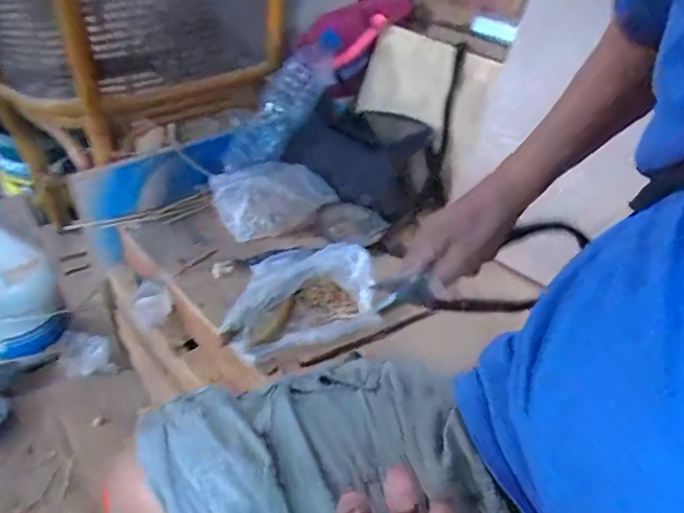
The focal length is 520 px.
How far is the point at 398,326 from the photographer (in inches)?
23.22

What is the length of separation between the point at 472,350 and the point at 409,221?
0.256 meters

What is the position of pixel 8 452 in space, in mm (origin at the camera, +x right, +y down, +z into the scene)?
(-494, 291, 734)

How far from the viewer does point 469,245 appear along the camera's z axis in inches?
18.49

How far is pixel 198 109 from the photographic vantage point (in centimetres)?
96.4

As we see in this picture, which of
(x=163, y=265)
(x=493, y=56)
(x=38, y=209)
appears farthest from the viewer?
(x=38, y=209)

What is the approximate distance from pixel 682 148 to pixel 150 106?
0.809 metres

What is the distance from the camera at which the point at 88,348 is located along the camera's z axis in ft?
2.916

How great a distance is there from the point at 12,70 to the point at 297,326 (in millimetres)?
1044

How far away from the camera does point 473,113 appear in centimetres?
79.2

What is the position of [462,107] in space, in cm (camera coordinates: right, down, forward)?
(17.6, -22.0, 78.7)

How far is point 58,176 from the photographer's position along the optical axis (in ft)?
3.964

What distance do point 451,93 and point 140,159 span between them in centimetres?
46.4

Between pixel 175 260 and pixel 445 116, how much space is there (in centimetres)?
44.6

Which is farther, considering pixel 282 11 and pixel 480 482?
pixel 282 11

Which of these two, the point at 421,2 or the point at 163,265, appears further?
the point at 421,2

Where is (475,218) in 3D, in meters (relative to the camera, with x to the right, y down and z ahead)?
(0.116, -0.033, 0.469)

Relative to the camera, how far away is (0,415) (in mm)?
777

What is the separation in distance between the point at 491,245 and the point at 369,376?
167 millimetres

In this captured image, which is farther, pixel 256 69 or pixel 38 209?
pixel 38 209

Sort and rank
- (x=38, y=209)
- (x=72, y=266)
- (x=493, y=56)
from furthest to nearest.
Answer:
(x=38, y=209) > (x=72, y=266) > (x=493, y=56)

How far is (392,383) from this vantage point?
388 millimetres

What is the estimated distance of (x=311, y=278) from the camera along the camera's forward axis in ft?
2.033
